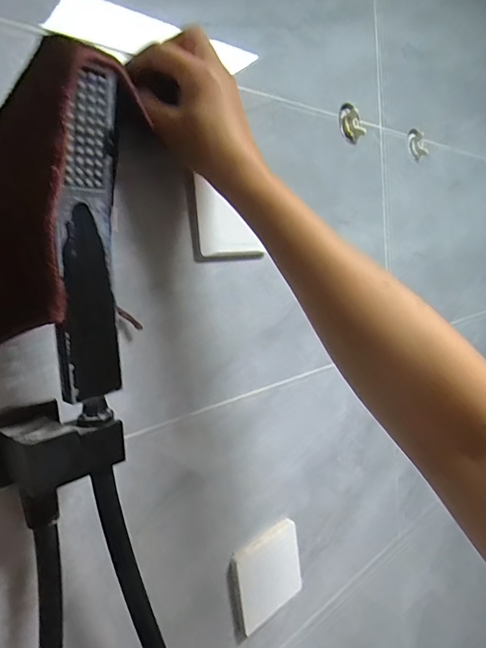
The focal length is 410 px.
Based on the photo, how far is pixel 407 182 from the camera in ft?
2.00

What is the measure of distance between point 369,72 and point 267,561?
1.962 ft

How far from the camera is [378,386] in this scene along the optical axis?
270mm

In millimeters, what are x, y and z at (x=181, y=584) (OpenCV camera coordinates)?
(-57, 240, 377)

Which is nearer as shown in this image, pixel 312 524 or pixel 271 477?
pixel 271 477

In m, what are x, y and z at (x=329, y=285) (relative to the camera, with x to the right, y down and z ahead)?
(0.058, -0.026, 0.276)

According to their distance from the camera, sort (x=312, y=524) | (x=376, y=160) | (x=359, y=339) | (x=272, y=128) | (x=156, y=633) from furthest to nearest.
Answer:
1. (x=376, y=160)
2. (x=312, y=524)
3. (x=272, y=128)
4. (x=156, y=633)
5. (x=359, y=339)

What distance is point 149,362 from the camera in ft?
1.15

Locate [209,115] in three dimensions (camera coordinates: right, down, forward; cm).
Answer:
(-2.3, -14.5, 28.4)

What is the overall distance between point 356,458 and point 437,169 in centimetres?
55.6

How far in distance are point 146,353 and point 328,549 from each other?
368 mm

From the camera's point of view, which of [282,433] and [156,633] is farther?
[282,433]

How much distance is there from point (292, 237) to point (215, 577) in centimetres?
34.0

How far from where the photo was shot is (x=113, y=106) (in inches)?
9.12

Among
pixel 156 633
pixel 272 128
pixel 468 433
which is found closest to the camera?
pixel 468 433

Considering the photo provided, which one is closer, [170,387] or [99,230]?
[99,230]

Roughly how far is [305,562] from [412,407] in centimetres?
31.8

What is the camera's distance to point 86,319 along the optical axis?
24.6 cm

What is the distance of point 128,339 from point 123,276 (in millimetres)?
52

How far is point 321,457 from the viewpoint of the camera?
1.665 feet

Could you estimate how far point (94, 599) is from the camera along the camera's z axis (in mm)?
317

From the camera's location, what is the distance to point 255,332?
1.384 feet

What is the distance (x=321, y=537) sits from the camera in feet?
1.65
